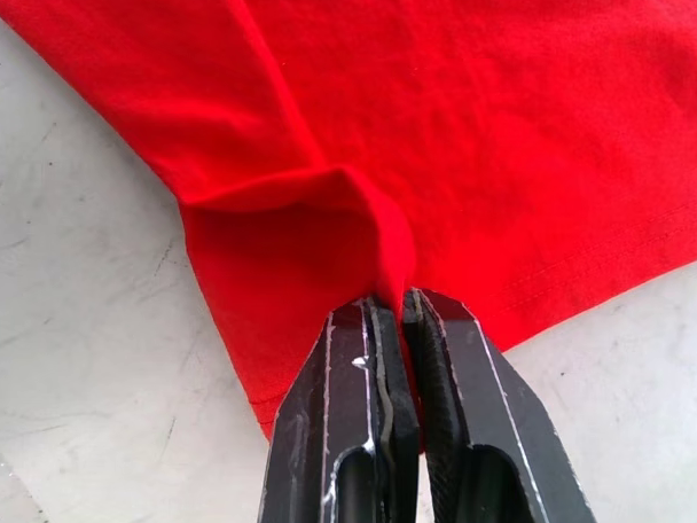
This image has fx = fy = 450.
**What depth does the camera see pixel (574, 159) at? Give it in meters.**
0.127

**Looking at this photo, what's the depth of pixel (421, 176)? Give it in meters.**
0.119

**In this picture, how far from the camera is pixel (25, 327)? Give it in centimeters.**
11.8

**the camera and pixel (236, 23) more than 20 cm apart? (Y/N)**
N

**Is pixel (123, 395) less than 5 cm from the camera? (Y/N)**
N

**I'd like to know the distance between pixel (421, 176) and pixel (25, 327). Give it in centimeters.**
11.2

